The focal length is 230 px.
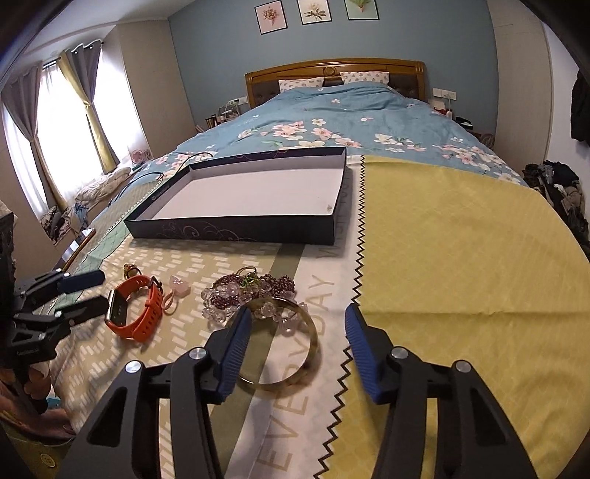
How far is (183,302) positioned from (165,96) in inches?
117.25

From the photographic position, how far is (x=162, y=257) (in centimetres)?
23.3

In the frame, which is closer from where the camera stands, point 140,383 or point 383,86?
point 140,383

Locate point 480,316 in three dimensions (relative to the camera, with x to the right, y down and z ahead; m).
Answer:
(0.133, 0.044, 0.119)

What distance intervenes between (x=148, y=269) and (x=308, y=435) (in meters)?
0.23

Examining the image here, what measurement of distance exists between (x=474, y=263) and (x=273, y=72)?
8.207 ft

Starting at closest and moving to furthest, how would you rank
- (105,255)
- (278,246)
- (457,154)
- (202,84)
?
1. (278,246)
2. (105,255)
3. (457,154)
4. (202,84)

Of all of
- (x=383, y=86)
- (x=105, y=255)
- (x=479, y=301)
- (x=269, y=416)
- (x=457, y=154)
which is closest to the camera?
(x=269, y=416)

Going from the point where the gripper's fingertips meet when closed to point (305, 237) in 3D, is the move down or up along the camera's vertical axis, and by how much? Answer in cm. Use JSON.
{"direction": "up", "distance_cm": 5.3}

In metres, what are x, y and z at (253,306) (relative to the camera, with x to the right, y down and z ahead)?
(-0.029, 0.035, 0.152)

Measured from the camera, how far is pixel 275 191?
0.29 meters

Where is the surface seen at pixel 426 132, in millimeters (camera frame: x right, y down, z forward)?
(558, -527, 749)

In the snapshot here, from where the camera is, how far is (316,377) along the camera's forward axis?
12.0cm

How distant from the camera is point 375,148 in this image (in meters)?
0.59

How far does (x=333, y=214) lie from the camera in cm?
18.4

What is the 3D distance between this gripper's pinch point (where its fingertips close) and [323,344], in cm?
2.7

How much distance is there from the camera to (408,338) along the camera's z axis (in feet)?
0.41

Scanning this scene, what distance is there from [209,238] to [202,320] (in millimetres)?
104

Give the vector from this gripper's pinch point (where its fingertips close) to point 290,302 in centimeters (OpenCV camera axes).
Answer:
(-0.5, -0.6, 1.6)

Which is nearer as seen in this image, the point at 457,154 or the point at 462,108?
the point at 457,154

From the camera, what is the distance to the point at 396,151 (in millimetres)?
573

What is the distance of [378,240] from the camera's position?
0.20 m

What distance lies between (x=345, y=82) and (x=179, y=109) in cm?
203.7

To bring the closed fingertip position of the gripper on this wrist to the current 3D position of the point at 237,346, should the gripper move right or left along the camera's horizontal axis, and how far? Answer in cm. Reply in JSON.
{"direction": "left", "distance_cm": 2.8}

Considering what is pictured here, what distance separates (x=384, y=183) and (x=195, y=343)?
27.7cm

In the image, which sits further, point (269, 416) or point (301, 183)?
point (301, 183)

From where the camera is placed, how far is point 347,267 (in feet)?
0.59
